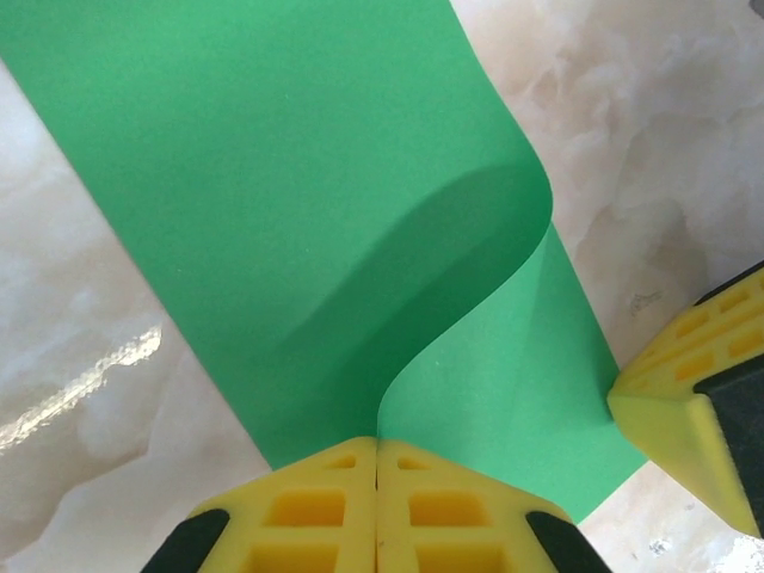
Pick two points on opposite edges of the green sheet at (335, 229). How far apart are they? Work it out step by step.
Physical size ≈ 9.6 cm
Endpoints: (182, 331), (509, 116)
Size in pixels = √((509 − 182)² + (331 − 116)²) = 391 px
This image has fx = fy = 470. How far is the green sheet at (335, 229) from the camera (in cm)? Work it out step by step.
Distance from the camera = focal length × physical size / size in pixels = 470 × 9.6 / 391 = 11.5 cm
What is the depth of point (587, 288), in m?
0.133
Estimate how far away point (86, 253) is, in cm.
9.6
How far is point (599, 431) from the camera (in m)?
0.137
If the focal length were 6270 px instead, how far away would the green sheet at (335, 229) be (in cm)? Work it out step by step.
Distance from the camera = focal length × physical size / size in pixels = 6270 × 9.6 / 391 = 153.9 cm
